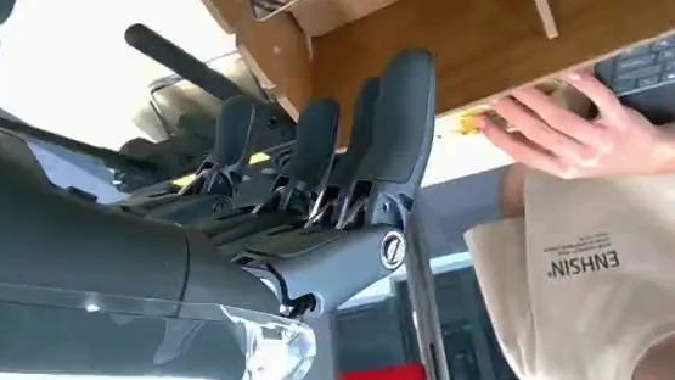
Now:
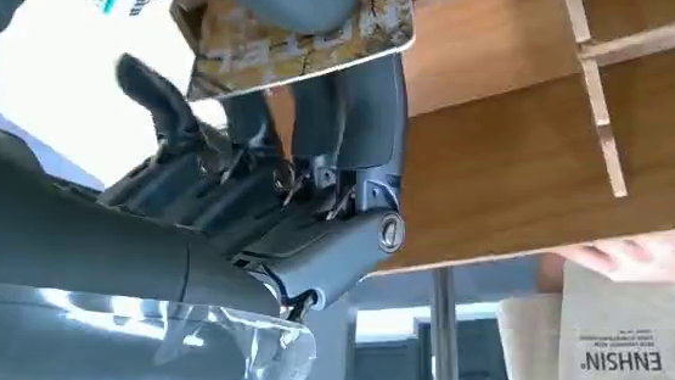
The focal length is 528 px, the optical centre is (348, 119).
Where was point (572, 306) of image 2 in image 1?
[534, 223]
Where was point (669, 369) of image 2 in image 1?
[625, 263]
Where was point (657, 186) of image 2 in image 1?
[581, 27]
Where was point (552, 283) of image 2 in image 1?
[515, 207]
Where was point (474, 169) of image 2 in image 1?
[430, 45]
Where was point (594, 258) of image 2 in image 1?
[545, 160]
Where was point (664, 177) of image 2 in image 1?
[587, 18]
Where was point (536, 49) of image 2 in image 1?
out of view
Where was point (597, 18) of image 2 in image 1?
out of view
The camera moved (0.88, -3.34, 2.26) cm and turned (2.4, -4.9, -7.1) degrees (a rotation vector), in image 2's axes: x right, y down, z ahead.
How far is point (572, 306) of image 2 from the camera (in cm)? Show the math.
Same point in image 1: (534, 223)
Lens distortion: small
Without the rotation = (534, 223) rotated by (-2.4, 4.9, 7.1) degrees = (572, 276)
Disparity in y = 276 - 306 = -30 px
Pixels from centre = 276 - 119 = 157 px
Depth = (focal length × move down - pixels from centre × move ahead) / disparity = (528 × (-3.34) - 157 × 2.26) / (-30) = (-1763.52 - 354.82) / (-30) = -2118.34 / (-30) = 70.6 cm
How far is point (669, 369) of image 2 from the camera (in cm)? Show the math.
Same point in image 1: (625, 263)
Lens distortion: small
Without the rotation = (625, 263) rotated by (-2.4, 4.9, 7.1) degrees = (667, 333)
Disparity in y = 333 - 369 = -36 px
Pixels from centre = 333 - 119 = 214 px
Depth = (focal length × move down - pixels from centre × move ahead) / disparity = (528 × (-3.34) - 214 × 2.26) / (-36) = (-1763.52 - 483.64) / (-36) = -2247.16 / (-36) = 62.4 cm
